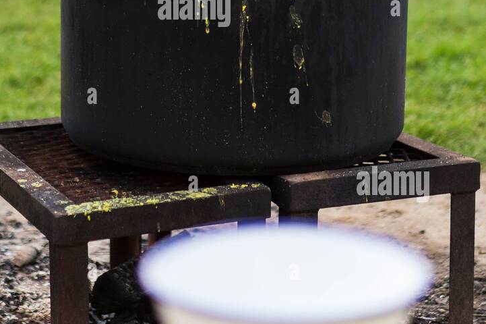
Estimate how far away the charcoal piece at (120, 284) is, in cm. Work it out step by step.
Opposite edges: (89, 301), (150, 301)
Physical size ~ 15.7 cm
Size in pixels = 150 - 89 = 61 px
Focal length ~ 1170 px
Depth = focal length * physical size / size in pixels = 1170 * 15.7 / 61 = 301.1 cm
